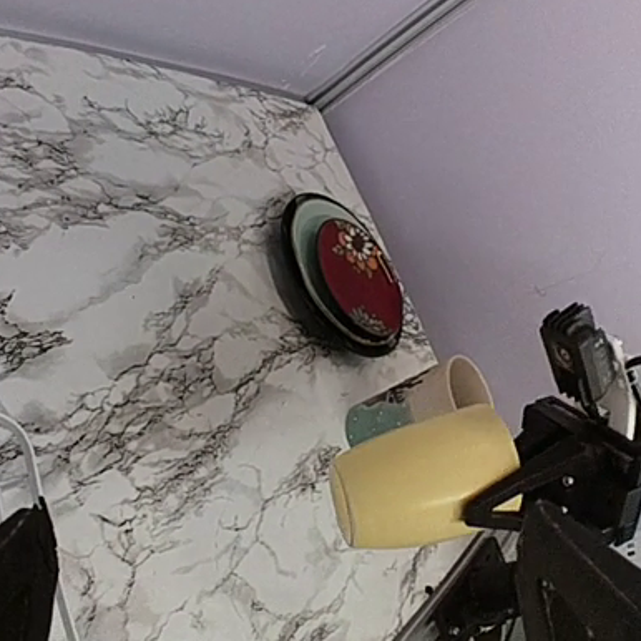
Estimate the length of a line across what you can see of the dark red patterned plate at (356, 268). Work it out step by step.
Physical size ≈ 16.4 cm
Opposite edges: (330, 219), (389, 338)
Size in pixels = √((389 - 330)² + (338 - 219)²) = 133 px
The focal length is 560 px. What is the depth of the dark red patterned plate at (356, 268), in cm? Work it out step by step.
Distance from the camera = focal length · physical size / size in pixels = 560 · 16.4 / 133 = 69.1 cm
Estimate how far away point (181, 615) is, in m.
0.350
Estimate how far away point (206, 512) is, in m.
0.413
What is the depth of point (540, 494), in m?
0.281
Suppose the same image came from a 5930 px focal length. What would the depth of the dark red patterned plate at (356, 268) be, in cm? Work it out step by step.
Distance from the camera = focal length · physical size / size in pixels = 5930 · 16.4 / 133 = 731.2 cm
